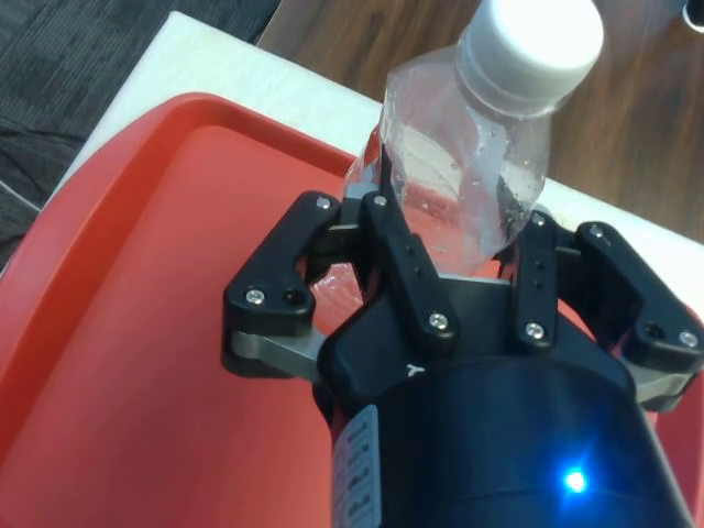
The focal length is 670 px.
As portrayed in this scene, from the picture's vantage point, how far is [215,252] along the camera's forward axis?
38.1 cm

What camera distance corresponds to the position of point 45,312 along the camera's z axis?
13.04 inches

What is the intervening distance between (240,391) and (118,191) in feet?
0.41

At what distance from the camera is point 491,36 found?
18.1cm

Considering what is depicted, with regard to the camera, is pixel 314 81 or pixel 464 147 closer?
pixel 464 147

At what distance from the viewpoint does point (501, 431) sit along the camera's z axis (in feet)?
0.37

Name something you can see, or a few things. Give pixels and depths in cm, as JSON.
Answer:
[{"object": "bottle", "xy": [472, 188], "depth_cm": 20.1}, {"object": "tray", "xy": [132, 285], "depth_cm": 36.5}]

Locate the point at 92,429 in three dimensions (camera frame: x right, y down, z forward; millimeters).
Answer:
(-130, 76, 336)

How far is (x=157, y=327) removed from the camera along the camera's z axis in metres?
0.36

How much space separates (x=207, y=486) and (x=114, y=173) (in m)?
0.17

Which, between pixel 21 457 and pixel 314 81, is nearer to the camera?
pixel 21 457

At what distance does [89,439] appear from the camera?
33.4 cm

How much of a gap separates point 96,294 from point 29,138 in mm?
981

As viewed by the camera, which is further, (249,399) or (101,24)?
(101,24)

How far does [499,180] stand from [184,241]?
0.23 meters

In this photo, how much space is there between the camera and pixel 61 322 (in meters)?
0.34

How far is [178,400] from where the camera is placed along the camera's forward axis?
0.35 metres

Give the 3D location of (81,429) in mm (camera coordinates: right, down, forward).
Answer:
(-135, 76, 335)
